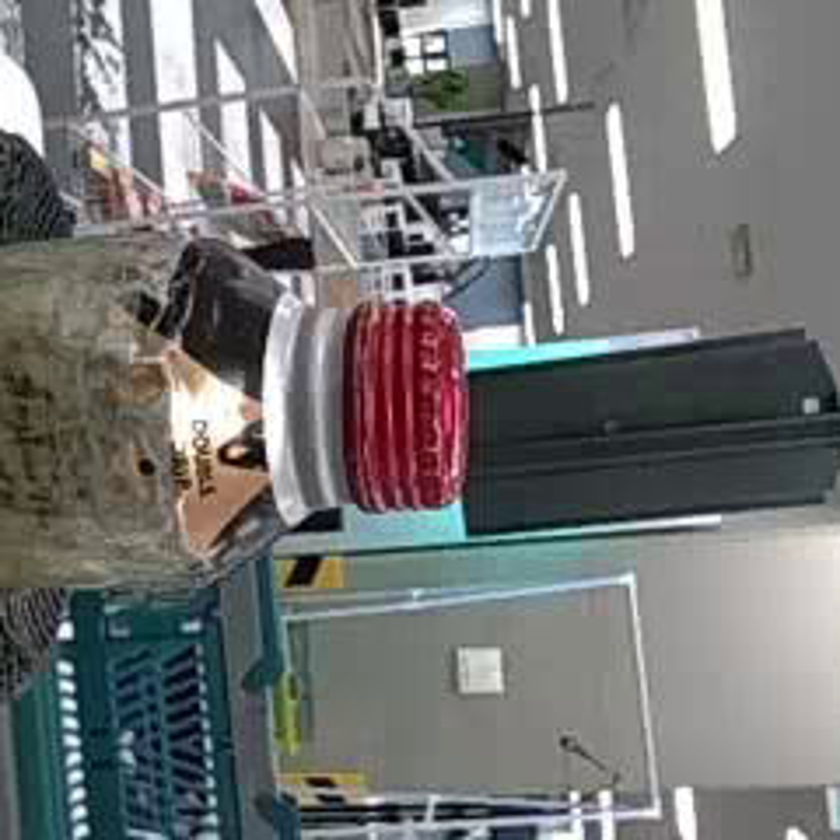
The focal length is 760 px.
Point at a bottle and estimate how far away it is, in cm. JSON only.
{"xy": [71, 411], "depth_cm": 12.0}
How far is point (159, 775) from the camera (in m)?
0.57
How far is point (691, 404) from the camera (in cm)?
142.2
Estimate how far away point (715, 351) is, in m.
1.50
